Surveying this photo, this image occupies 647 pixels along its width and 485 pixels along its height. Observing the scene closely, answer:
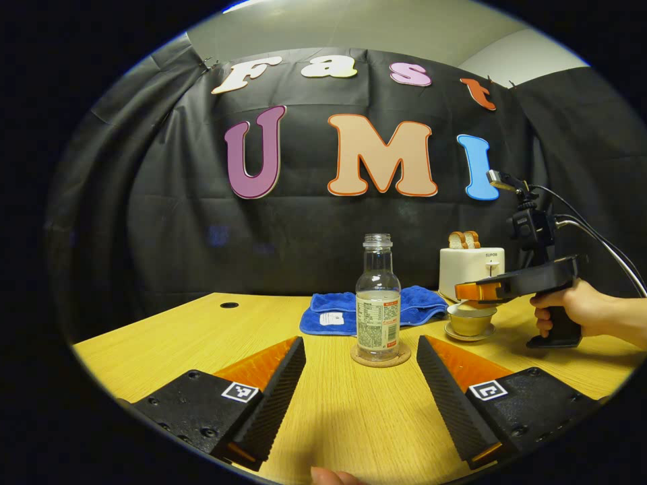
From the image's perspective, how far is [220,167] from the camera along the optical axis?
2.094 feet

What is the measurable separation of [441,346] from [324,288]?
0.561 m

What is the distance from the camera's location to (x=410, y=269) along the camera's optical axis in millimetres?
628

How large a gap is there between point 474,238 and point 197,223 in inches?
34.24

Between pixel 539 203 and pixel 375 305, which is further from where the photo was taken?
pixel 539 203

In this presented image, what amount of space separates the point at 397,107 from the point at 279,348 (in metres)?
0.851

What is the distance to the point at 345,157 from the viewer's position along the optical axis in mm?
604

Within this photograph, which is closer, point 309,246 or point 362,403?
point 362,403

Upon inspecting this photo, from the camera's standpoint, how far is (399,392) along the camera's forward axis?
191 mm

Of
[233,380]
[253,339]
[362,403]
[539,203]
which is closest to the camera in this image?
[233,380]

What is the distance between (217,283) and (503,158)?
122.3cm

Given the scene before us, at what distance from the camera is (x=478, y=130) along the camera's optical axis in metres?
0.597

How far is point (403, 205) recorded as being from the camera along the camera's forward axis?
613 millimetres

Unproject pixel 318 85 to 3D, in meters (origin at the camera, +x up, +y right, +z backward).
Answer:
(0.682, -0.055, -0.622)

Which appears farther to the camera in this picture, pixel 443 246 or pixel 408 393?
pixel 443 246

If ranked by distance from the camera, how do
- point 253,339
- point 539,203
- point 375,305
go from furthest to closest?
point 539,203
point 253,339
point 375,305

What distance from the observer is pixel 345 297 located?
0.552 meters

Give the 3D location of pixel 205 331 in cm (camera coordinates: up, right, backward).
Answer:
(-21.5, -26.9, -38.6)

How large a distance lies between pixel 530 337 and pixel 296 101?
3.288ft

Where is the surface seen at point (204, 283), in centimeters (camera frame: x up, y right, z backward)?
(-15.7, -42.8, -67.0)

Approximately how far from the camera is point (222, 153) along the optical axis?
63.5 centimetres

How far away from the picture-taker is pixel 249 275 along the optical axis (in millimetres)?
672

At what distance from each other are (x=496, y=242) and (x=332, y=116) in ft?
2.578
